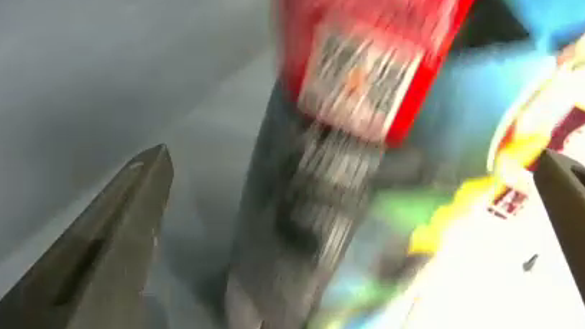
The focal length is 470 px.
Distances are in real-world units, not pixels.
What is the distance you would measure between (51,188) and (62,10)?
143mm

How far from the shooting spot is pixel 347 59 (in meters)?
0.09

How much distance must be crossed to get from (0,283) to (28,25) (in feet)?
0.57

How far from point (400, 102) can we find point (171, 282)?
152 mm

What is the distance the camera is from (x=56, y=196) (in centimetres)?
22.5

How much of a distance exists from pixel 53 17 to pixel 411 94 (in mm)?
289

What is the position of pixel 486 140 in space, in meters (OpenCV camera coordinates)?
(0.038, -0.005, 0.090)

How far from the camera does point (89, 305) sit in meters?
0.08

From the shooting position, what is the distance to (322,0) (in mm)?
83

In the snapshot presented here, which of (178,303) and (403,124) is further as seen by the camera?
(178,303)

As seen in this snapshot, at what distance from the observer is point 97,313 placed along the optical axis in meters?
0.08

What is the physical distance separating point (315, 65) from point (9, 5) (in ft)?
0.96

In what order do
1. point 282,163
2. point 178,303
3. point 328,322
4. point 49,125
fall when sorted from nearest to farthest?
1. point 282,163
2. point 328,322
3. point 178,303
4. point 49,125

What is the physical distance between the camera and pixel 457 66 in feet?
0.27

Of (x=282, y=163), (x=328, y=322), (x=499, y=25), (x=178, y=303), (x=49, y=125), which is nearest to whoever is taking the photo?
(x=499, y=25)

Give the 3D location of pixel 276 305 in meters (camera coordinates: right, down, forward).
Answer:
(-0.005, 0.046, 0.149)

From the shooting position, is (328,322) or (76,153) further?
(76,153)

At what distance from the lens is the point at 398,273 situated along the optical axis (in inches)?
4.93

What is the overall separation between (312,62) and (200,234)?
14.8cm

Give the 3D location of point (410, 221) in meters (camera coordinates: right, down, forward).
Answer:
(0.028, 0.014, 0.108)

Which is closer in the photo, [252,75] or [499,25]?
[499,25]

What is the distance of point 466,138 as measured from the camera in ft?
0.29

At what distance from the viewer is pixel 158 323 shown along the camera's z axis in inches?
7.62
